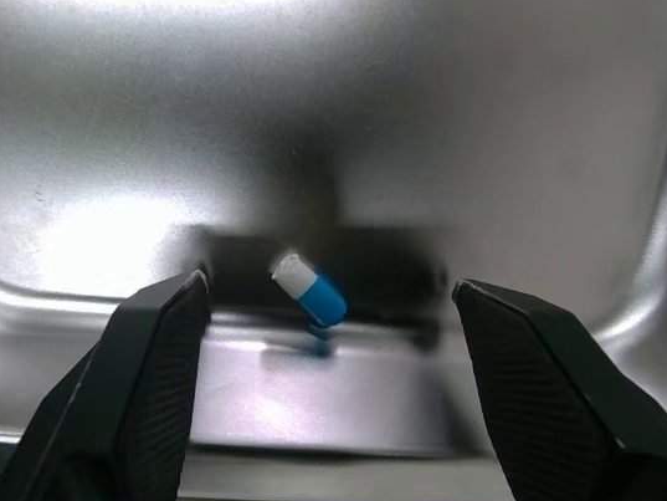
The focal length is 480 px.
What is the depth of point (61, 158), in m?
0.099
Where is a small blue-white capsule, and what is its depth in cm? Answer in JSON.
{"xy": [307, 287], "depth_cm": 10.4}
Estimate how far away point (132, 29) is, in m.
0.094
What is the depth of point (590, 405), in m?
0.061
